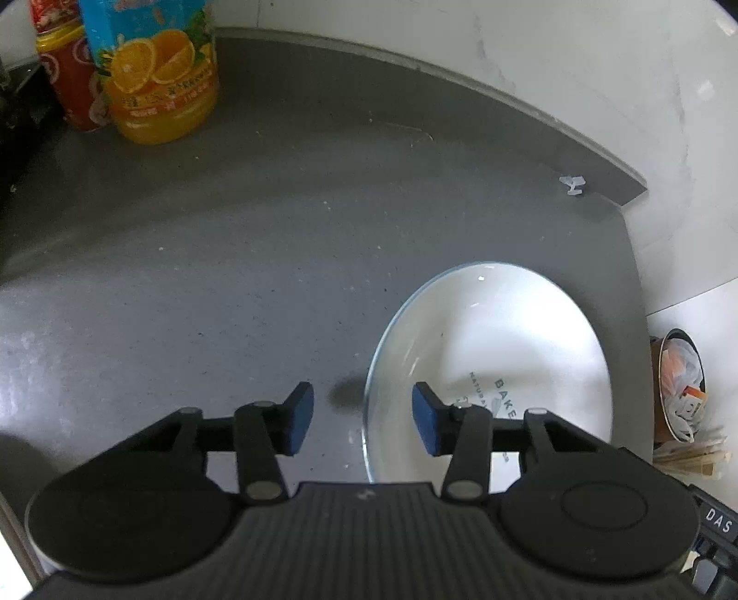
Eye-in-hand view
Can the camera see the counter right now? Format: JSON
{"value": true}
